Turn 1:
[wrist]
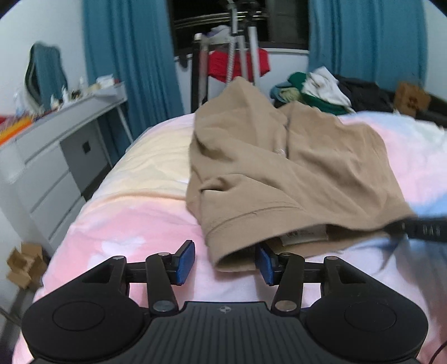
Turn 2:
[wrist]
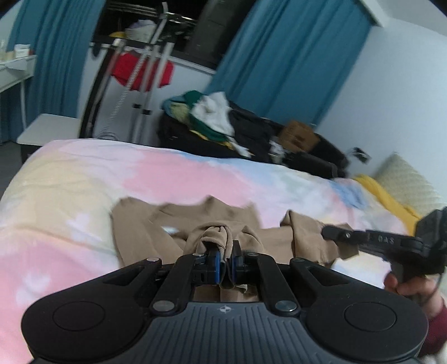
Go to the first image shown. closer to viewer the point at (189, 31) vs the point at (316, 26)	The point at (316, 26).
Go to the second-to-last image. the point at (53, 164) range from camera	0.78 m.
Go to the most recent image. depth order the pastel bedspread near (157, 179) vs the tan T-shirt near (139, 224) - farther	The pastel bedspread.
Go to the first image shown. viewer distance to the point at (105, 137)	1.62 m.
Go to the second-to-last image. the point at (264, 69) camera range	1.13 m.
